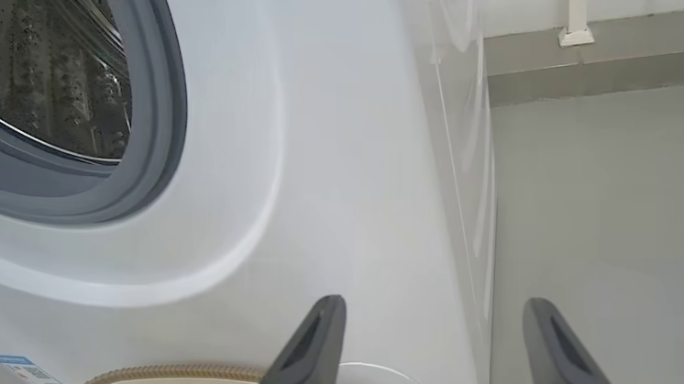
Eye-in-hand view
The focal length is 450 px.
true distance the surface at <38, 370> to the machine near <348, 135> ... 52.2 centimetres
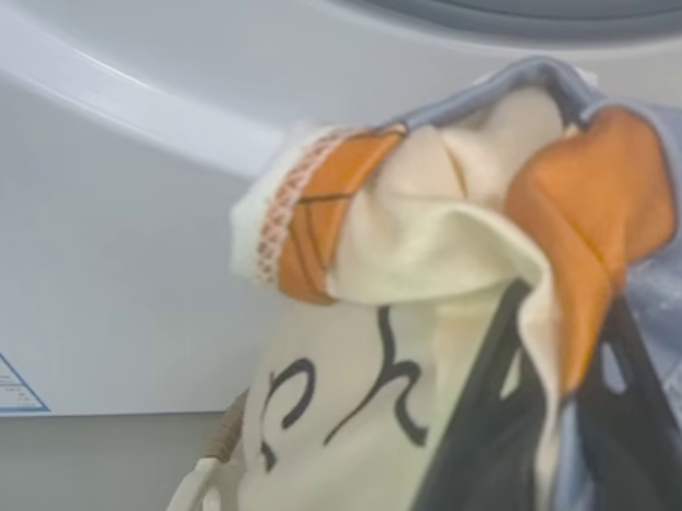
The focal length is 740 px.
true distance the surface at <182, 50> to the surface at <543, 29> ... 11.7 centimetres
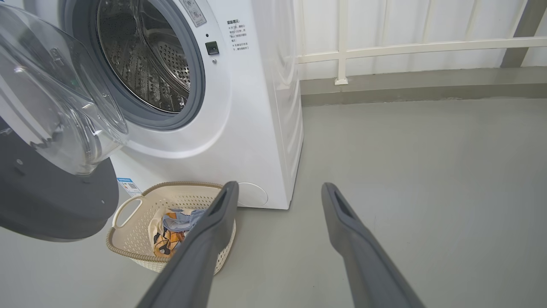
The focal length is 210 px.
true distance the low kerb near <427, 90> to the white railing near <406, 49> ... 22.6 centimetres
